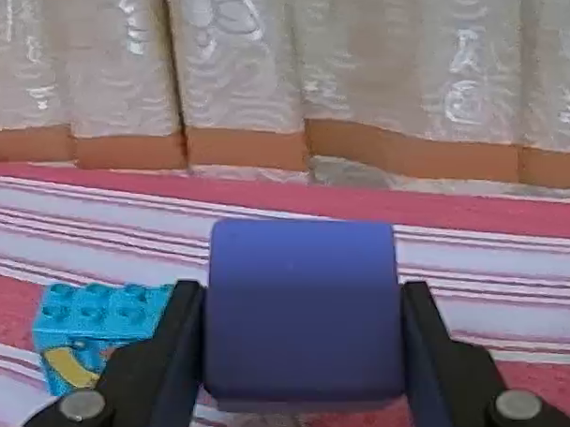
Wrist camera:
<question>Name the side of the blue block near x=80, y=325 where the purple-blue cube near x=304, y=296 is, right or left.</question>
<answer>right</answer>
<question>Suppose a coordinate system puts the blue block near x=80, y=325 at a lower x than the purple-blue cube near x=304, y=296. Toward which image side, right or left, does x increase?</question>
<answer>right</answer>
